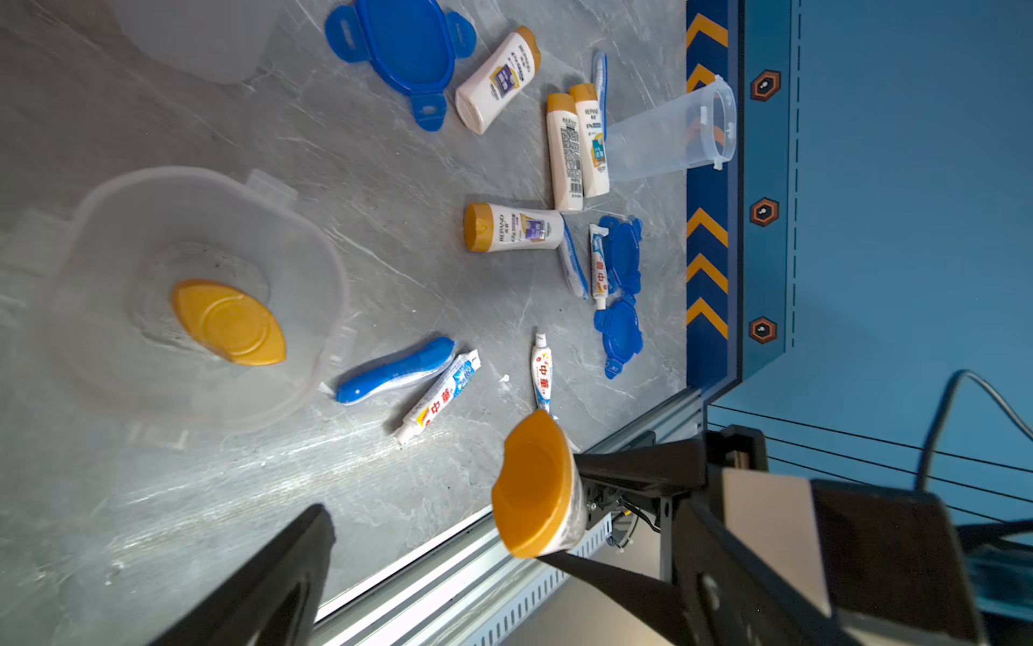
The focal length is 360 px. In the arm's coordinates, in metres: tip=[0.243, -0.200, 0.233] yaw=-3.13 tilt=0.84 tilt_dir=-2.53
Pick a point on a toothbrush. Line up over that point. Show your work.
Toothbrush: pixel (393, 371)
Spot straight below the gripper: (296, 385)
Error right in the image ≈ 0.066 m
Error up in the image ≈ 0.002 m
Image right, in the arm's axes = (cos(yaw), sin(yaw)) = (cos(-3.13), sin(-3.13)) = (-1.000, -0.012)
Image up, in the arm's axes = (-sin(yaw), cos(yaw)) = (0.012, -1.000)
Move = error right * image right + error up * image up = 0.066 * (-1.000, -0.012) + 0.002 * (0.012, -1.000) = (-0.066, -0.003) m
Target = tip + move = (0.243, -0.200) + (-0.066, -0.003) = (0.177, -0.203) m
Length of the move = sqrt((-0.066)^2 + (-0.003)^2) = 0.066 m
Lined up to begin with (within 0.02 m)? 0.066 >= 0.02, so no
